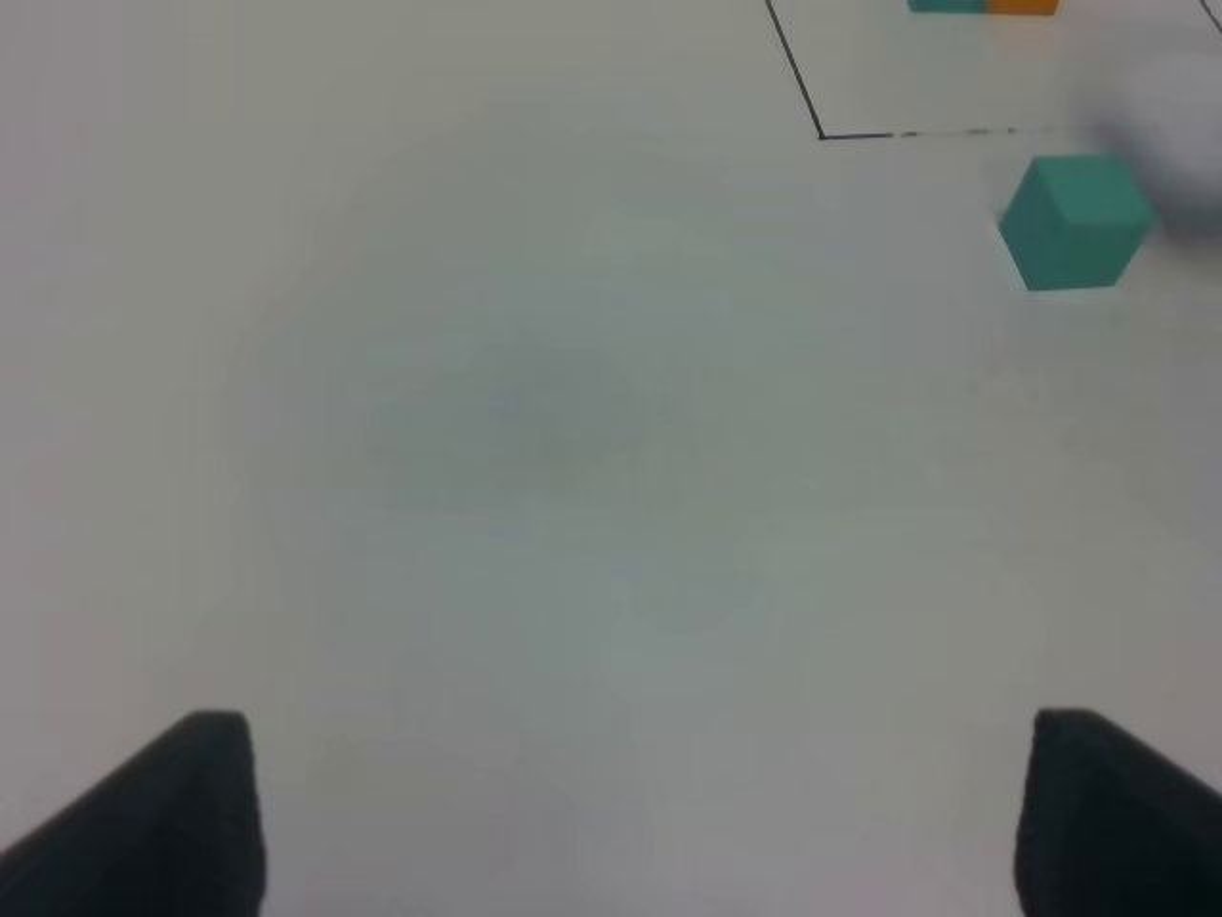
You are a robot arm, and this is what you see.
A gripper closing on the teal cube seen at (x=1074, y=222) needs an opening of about 0.06 m.
